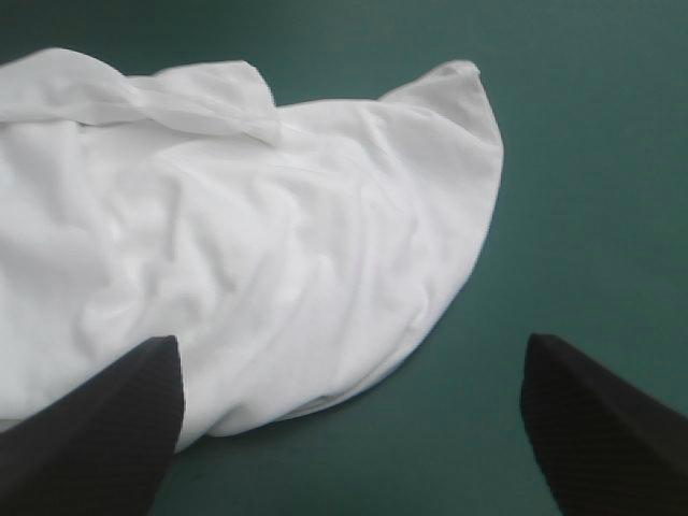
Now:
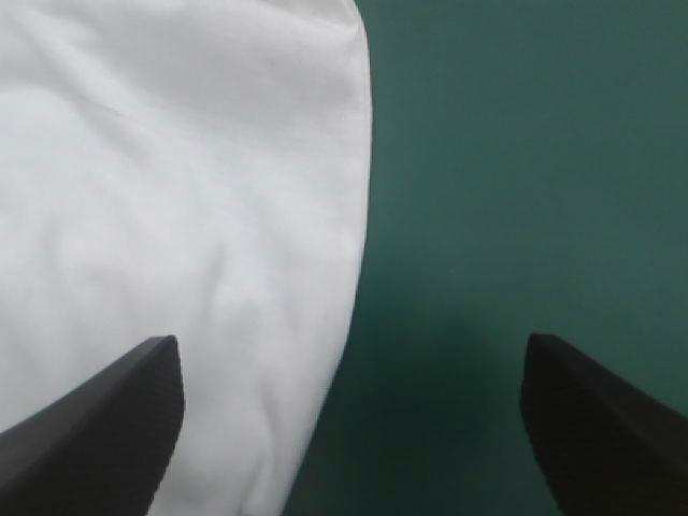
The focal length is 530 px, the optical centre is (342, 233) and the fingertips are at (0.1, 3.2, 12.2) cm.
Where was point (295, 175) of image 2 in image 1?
[456, 200]
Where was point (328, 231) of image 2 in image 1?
[468, 226]
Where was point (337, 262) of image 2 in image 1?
[470, 239]
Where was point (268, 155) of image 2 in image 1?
[445, 189]
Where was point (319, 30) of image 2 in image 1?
[483, 143]
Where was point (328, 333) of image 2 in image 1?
[461, 267]
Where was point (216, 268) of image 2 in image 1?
[415, 225]
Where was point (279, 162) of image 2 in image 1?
[449, 193]
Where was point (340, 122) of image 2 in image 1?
[483, 183]
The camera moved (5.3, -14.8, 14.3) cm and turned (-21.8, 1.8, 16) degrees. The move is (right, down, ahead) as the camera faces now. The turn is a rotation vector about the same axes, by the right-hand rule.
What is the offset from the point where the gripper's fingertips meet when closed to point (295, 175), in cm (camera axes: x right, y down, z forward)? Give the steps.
Same point in image 1: (456, 200)
Lens distortion: small
Without the rotation = (456, 200) rotated by (21.8, -1.8, -16) degrees = (406, -48)
Shift in y = -48 - 175 = -223 px
Pixels from centre = -48 - 233 = -281 px
Depth = (focal length × move down - pixels from centre × move ahead) / shift = (530 × (-14.8) - (-281) × 14.3) / (-223) = (-7844 - (-4018.3)) / (-223) = -3825.7 / (-223) = 17.2 cm
Right of the camera = (x - centre x) × depth / focal length = (295 - 342) × 17.2 / 530 = -1.5 cm
Down from the camera = (y - centre y) × depth / focal length = (175 - 233) × 17.2 / 530 = -1.9 cm
From the fingertips = (right, down, depth) - fingertips = (-1.5, -1.9, 17.2) - (0.1, 3.2, 12.2) = (-1.6, -5.1, 5.0) cm
Would the fingertips close on that exact spot? no
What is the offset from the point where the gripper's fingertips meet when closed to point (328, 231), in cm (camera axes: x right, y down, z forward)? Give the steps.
Same point in image 1: (468, 226)
Lens distortion: small
Without the rotation = (468, 226) rotated by (21.8, -1.8, -16) degrees = (424, -20)
Shift in y = -20 - 231 = -251 px
Pixels from centre = -20 - 233 = -253 px
Depth = (focal length × move down - pixels from centre × move ahead) / shift = (530 × (-14.8) - (-253) × 14.3) / (-251) = (-7844 - (-3617.9)) / (-251) = -4226.1 / (-251) = 16.8 cm
Right of the camera = (x - centre x) × depth / focal length = (328 - 342) × 16.8 / 530 = -0.4 cm
Down from the camera = (y - centre y) × depth / focal length = (231 - 233) × 16.8 / 530 = -0.1 cm
From the fingertips = (right, down, depth) - fingertips = (-0.4, -0.1, 16.8) - (0.1, 3.2, 12.2) = (-0.5, -3.3, 4.6) cm
Would the fingertips close on that exact spot? no
